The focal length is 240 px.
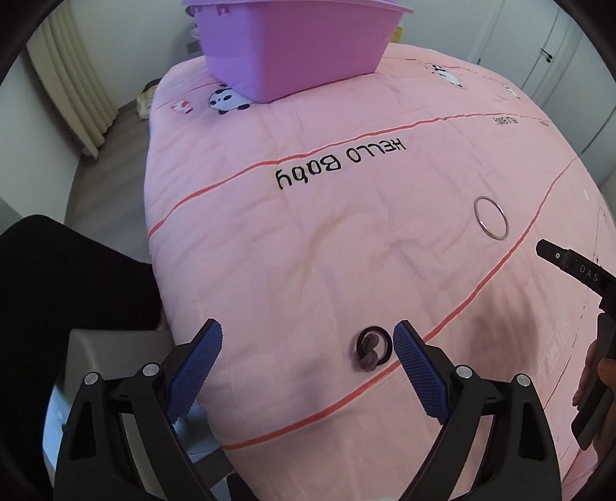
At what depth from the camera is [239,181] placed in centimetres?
23.2

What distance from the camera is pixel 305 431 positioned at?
15.2cm

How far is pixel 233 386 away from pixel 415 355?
145 millimetres

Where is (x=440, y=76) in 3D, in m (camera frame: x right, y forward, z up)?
(0.352, 0.416, 0.486)

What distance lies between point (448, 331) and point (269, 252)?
7.32 inches

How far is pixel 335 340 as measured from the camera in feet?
0.602

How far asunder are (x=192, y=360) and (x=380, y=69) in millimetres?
579

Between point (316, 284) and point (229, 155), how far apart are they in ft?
0.583

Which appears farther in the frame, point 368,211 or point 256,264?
point 368,211

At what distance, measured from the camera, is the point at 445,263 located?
219 millimetres

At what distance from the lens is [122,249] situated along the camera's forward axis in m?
0.684

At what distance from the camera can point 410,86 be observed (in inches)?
14.11

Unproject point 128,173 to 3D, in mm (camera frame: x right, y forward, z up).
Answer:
(-847, 818, 400)

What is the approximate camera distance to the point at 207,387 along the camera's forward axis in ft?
0.534

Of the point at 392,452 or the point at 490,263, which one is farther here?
the point at 490,263

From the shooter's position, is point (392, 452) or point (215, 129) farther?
point (215, 129)

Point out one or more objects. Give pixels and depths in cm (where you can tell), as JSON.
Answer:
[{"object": "purple plastic bin", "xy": [292, 46]}, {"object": "brownish bead", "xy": [369, 346], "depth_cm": 17.3}]

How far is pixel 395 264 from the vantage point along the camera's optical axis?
0.215 m
